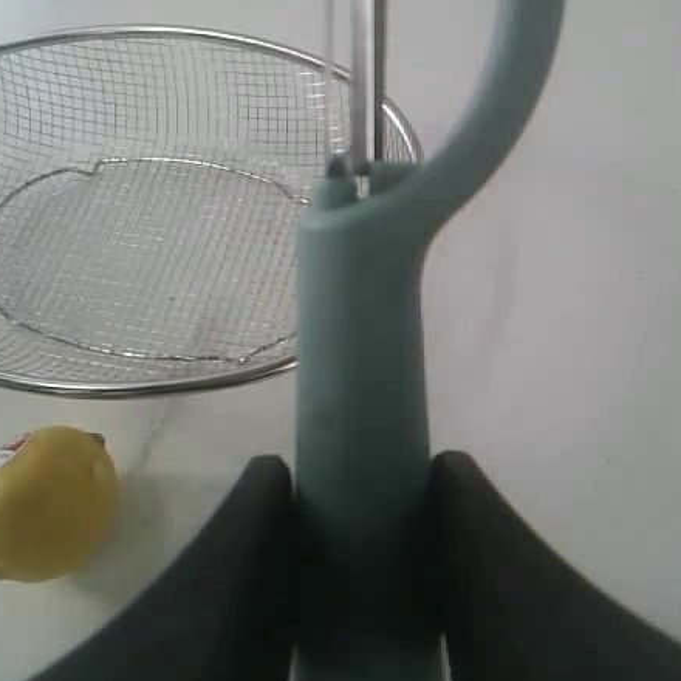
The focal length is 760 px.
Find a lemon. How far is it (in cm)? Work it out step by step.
Pixel: (42, 499)
Opposite edges: (25, 435), (60, 574)
Apparent size = √((60 - 25)² + (574 - 435)²) = 143 px
Real size ≈ 5.9 cm
Depth = focal length × real size / apparent size = 760 × 5.9 / 143 = 31.4 cm
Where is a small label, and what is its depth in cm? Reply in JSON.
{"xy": [6, 451], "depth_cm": 31.7}
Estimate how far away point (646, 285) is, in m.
0.380
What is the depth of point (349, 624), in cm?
10.2
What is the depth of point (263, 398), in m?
0.373
